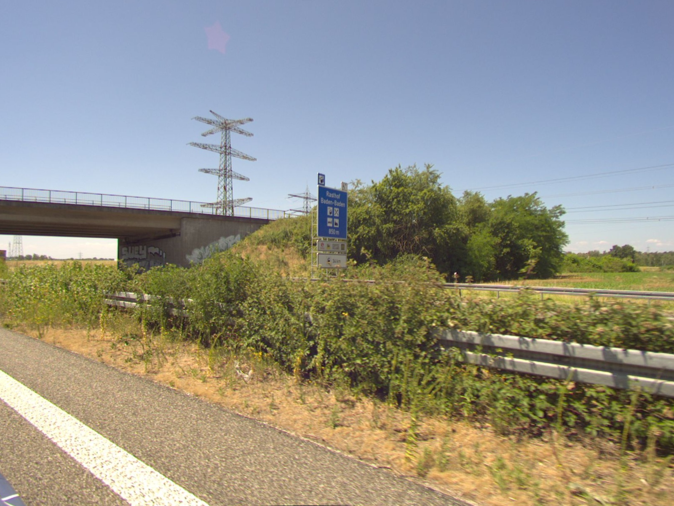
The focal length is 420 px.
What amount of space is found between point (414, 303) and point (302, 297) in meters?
1.58

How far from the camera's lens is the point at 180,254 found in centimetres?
4524

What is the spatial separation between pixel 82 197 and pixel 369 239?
29.0 m

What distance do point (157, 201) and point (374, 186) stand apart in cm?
2341

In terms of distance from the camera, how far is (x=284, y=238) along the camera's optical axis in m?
47.0

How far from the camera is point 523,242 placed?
61.5 m

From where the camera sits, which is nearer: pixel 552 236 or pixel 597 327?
pixel 597 327

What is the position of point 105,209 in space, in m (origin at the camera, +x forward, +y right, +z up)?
(41.25, -23.48, 4.30)

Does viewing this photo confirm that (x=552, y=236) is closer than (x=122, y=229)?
No

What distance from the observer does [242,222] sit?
159ft

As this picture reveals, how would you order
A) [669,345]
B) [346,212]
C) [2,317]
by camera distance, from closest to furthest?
[669,345], [2,317], [346,212]

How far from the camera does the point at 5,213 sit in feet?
128

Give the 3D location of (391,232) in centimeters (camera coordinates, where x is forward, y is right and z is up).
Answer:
(4727, 597, 219)

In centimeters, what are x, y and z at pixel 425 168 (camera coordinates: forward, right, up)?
(4727, 979, 913)

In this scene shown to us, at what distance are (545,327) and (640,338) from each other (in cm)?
64

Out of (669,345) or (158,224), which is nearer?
(669,345)

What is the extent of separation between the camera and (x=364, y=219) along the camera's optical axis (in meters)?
42.0

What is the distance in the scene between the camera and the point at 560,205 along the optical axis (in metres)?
66.8

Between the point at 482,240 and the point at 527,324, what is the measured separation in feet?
152

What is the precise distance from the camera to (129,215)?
42488 mm

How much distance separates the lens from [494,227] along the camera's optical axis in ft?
197

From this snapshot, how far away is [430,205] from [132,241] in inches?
1471

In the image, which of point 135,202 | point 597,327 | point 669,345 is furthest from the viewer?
point 135,202
